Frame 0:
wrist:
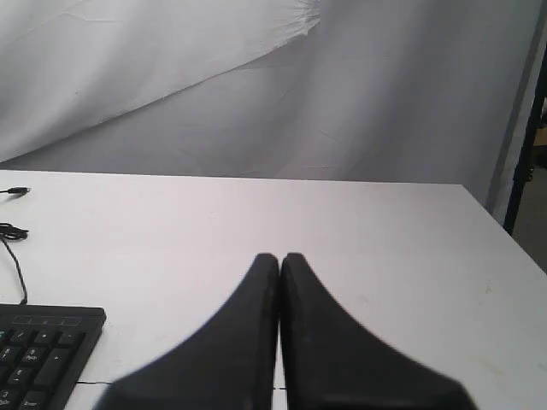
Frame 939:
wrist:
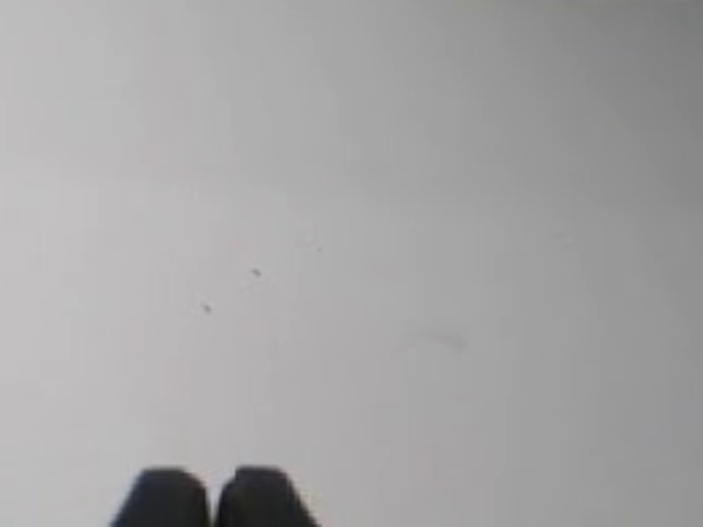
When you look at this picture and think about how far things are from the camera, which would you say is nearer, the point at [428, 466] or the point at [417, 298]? point at [428, 466]
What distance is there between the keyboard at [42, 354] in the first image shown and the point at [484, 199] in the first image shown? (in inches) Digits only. 38.7
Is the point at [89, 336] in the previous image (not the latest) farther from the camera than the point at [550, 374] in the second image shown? no
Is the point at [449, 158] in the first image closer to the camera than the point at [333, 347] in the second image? no
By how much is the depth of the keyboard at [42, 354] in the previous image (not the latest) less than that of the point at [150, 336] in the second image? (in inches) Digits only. 3.1
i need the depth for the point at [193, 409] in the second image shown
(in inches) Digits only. 14.9
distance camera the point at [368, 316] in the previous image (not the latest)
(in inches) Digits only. 16.0
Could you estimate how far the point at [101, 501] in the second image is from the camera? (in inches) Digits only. 13.6
